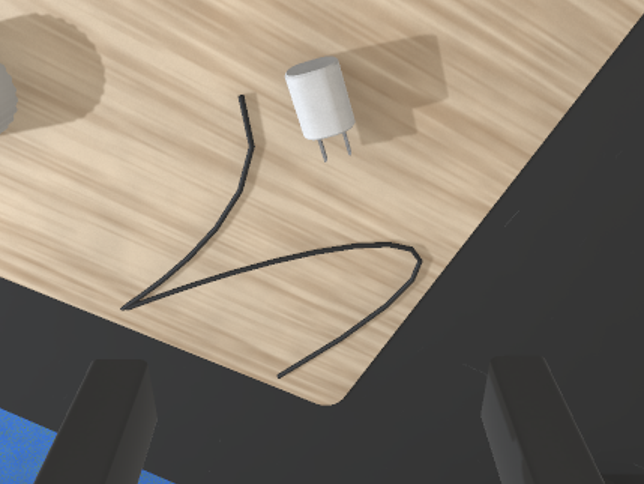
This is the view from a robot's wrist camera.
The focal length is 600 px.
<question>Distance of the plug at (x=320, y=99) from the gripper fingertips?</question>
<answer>18.0 cm</answer>
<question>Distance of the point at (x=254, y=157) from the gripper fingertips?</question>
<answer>20.9 cm</answer>
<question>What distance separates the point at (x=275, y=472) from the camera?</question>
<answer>42.8 cm</answer>
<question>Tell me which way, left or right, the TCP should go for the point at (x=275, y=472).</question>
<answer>left</answer>
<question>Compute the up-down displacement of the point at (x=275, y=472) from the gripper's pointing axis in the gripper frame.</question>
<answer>down: 28.4 cm</answer>
